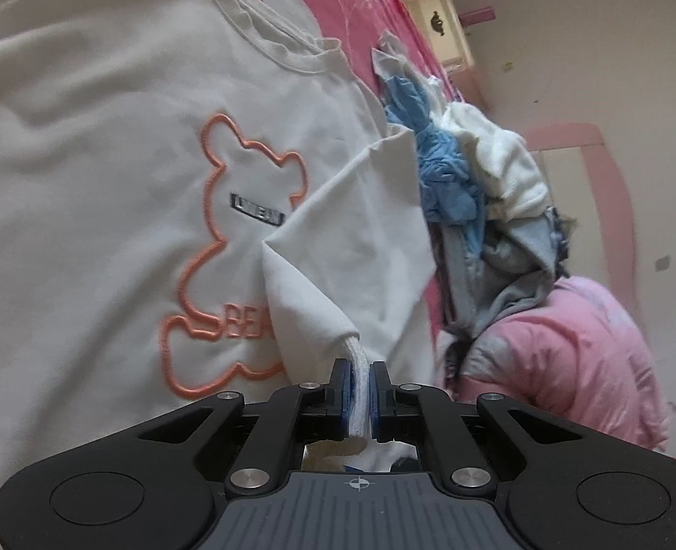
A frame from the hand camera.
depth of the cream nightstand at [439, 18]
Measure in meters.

About 1.216 meters

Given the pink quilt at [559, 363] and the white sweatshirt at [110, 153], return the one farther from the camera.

The pink quilt

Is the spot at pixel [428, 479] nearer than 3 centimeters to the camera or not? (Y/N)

N

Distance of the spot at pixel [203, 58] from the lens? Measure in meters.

About 0.204 meters

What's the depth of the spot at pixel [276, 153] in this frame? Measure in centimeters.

About 25.6 centimeters

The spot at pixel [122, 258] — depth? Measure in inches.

About 5.9 inches

